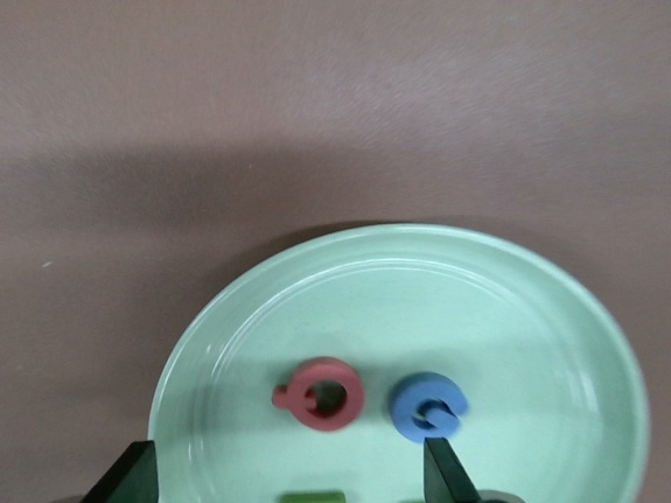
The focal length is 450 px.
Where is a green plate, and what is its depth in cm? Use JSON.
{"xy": [402, 300], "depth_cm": 18.2}
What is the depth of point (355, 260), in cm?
17.2
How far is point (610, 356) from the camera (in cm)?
17.0
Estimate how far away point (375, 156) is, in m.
0.171
